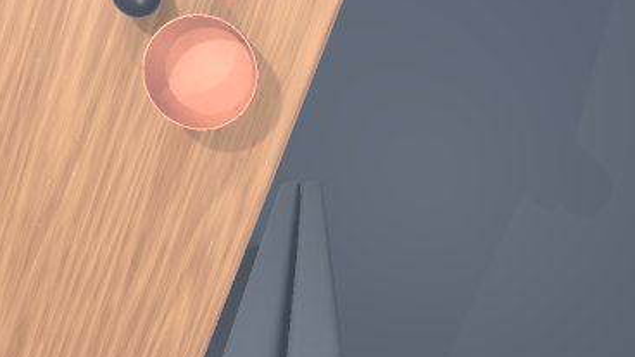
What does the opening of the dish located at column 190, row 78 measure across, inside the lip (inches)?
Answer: 3.1 inches
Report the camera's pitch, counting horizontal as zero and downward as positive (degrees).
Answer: 76 degrees
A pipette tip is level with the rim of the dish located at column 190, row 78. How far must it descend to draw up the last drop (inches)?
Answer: 1.0 inches
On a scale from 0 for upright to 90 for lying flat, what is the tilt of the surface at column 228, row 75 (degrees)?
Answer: 90 degrees
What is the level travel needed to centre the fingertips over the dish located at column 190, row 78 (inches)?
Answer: 3.7 inches
